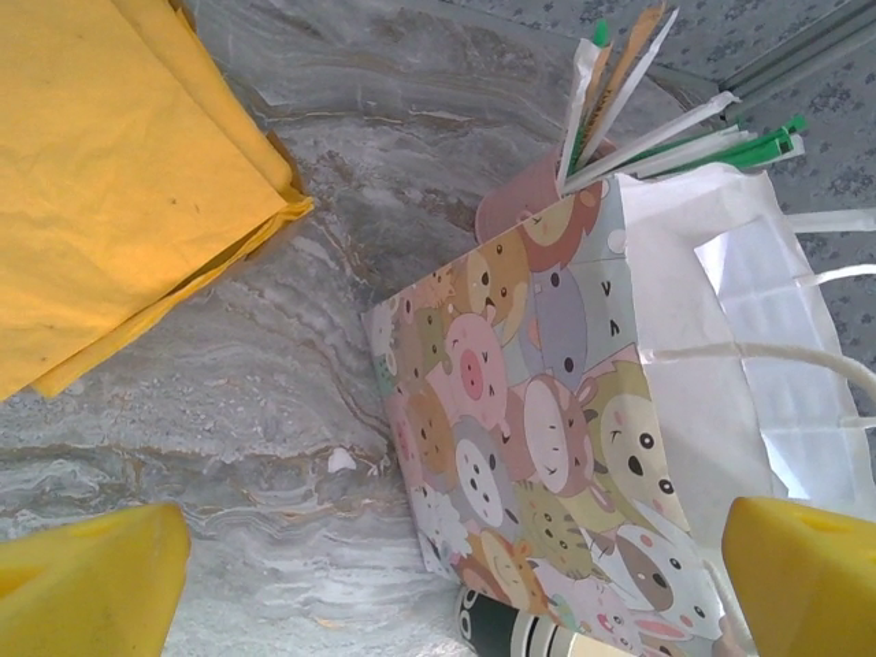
[request] What is the projected distance from the fingertips to the bag at (548, 424) along the approach direction, in inches? Roughly is fine.
[reply] 5 in
[request] Figure out whether the bag at (548, 424) lies left or right of the hand.
[reply] right
